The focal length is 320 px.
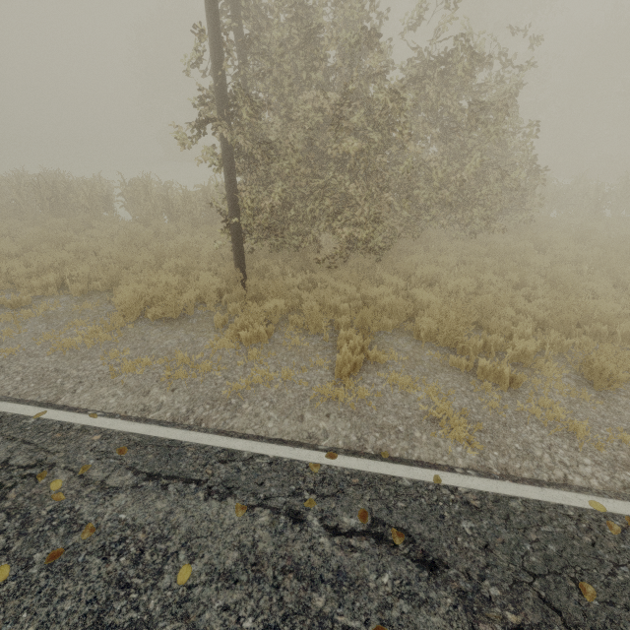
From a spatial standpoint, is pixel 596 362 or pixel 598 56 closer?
pixel 596 362

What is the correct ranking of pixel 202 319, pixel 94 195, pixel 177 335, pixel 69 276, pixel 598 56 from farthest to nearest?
pixel 598 56
pixel 94 195
pixel 69 276
pixel 202 319
pixel 177 335

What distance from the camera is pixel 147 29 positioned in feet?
112

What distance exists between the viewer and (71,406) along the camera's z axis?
470 centimetres

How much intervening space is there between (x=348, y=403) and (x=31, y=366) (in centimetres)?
556

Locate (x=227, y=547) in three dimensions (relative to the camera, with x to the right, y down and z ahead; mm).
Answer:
(-823, 2198, 2975)

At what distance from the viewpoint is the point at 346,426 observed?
14.5 ft

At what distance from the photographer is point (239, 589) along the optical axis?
2.70 metres

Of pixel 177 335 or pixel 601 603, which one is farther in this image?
pixel 177 335

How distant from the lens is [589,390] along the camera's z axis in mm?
5055

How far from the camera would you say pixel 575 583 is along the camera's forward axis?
2.76m

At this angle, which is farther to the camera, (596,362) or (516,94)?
(516,94)

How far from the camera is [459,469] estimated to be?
380 cm

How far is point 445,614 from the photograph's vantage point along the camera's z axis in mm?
2564

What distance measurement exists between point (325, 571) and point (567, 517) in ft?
8.41

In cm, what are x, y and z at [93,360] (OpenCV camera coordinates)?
(-401, 83, 568)

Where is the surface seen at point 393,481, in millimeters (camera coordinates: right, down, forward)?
(890, 1898, 3584)

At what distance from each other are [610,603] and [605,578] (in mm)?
205

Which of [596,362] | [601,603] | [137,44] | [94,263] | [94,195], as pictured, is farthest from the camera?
[137,44]

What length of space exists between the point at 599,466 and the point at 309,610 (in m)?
3.85

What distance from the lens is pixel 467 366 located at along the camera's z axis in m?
5.44

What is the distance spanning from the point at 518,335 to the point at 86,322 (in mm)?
8847

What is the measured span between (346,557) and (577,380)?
485 cm
